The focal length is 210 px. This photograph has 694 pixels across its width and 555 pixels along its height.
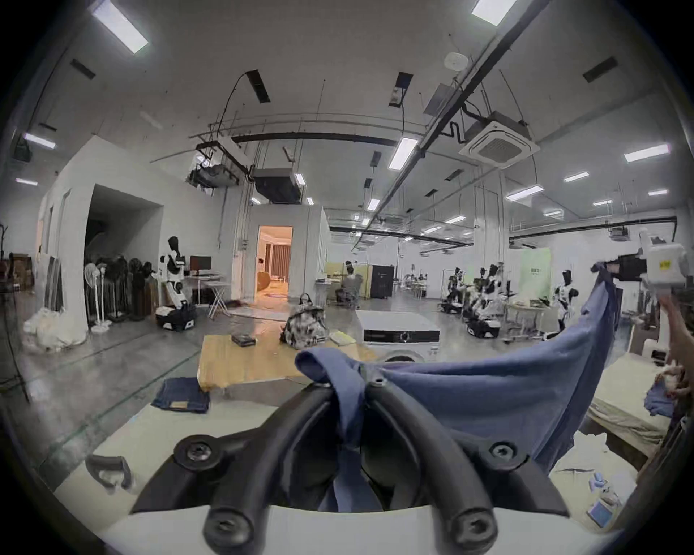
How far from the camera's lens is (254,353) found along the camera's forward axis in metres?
1.041

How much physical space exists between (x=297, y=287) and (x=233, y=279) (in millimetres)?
1968

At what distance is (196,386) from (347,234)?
764.1 centimetres

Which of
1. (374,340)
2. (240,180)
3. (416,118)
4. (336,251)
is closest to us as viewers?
(374,340)

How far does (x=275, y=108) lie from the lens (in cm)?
393.7

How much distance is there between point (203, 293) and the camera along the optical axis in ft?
14.648

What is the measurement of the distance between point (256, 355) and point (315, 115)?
18.707 feet

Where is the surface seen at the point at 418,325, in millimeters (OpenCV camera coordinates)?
(547, 363, 1512)

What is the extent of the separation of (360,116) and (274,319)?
5.372 meters

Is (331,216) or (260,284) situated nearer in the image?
(260,284)

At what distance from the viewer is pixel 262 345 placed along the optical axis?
116.4 cm

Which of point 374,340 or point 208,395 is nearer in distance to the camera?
point 208,395

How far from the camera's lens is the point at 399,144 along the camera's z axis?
118.70 inches

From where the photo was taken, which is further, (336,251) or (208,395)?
(336,251)

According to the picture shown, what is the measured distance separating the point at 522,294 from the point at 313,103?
23.107 feet

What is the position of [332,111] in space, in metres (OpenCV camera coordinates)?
(-0.372, -4.233, 4.119)

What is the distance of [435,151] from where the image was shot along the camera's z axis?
5.439 m

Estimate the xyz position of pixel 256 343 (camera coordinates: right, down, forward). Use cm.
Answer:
(-58.0, 41.3, 118.8)

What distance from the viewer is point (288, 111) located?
4.096 metres

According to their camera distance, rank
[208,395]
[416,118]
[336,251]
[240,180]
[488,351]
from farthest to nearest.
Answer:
[336,251] → [240,180] → [416,118] → [488,351] → [208,395]

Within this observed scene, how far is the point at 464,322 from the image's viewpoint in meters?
4.938

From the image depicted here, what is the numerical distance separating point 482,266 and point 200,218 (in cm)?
847.6

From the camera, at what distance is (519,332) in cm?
366.8
